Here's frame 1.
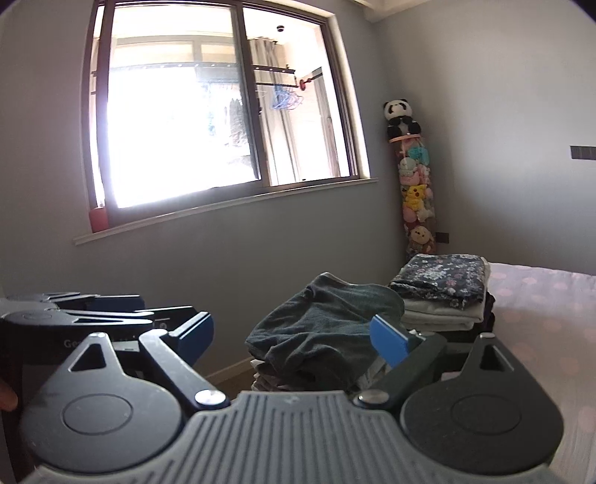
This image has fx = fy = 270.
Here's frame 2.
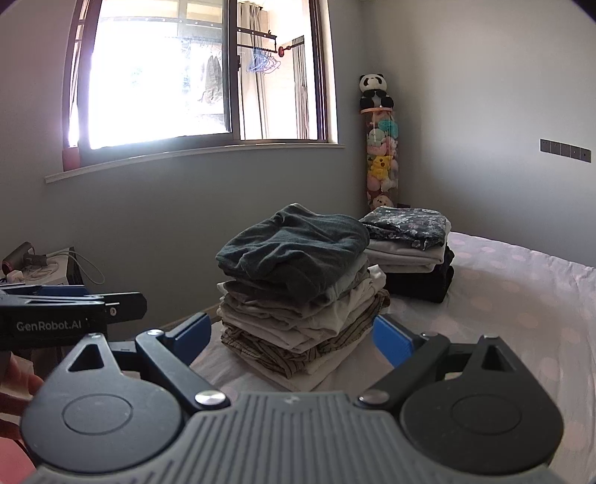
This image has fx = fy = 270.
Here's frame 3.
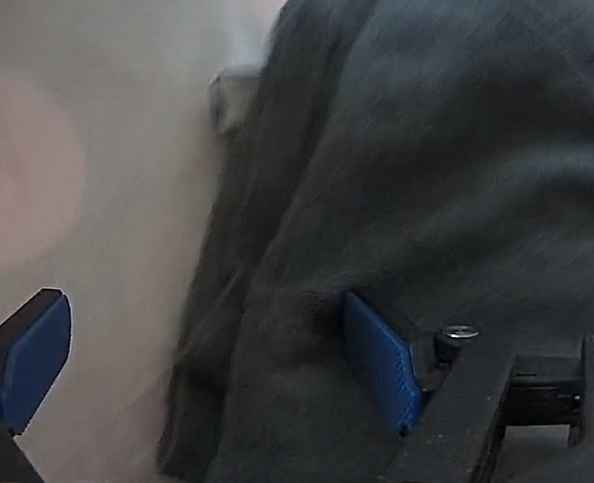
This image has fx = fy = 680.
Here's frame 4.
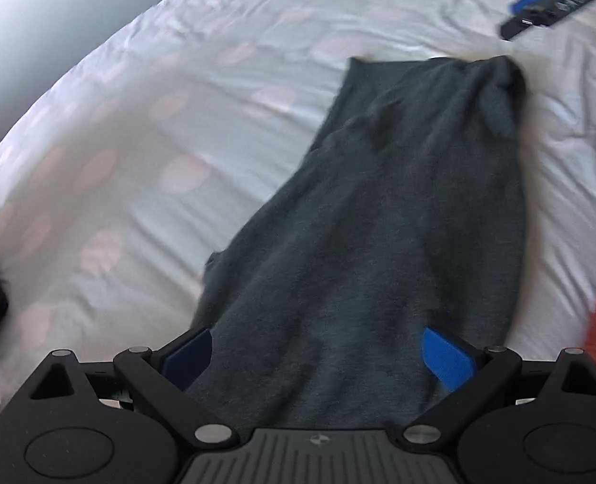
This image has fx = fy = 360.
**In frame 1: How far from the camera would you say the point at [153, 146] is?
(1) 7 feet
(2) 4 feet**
2

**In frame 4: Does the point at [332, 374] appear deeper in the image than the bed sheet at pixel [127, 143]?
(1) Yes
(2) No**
2

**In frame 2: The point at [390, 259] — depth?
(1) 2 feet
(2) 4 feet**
1

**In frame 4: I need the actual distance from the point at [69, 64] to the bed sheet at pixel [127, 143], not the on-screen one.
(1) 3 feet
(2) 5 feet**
2

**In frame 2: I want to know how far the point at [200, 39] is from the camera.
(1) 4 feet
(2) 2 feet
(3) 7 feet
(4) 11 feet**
1

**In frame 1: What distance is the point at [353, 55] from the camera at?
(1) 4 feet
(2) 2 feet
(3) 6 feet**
3

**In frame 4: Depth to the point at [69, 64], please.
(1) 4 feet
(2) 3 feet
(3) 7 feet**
1

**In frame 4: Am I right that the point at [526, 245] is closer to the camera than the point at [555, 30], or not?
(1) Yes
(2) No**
1

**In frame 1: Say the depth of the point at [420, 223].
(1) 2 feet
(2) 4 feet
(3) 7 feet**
3

